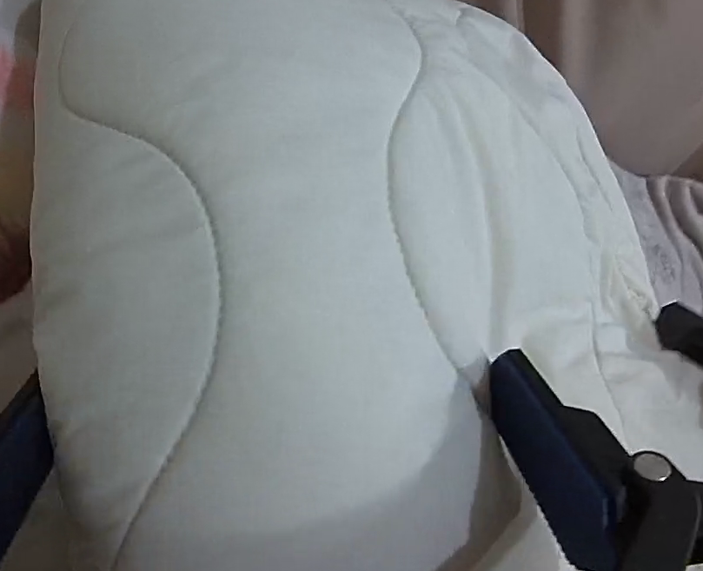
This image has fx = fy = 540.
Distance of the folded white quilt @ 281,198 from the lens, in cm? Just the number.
10.2
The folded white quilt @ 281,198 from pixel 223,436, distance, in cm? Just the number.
4.6
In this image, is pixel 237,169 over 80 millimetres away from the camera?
Yes.
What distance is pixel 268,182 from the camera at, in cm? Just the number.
10.2
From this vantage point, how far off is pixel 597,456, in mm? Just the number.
81
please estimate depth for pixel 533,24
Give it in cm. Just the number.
46.4
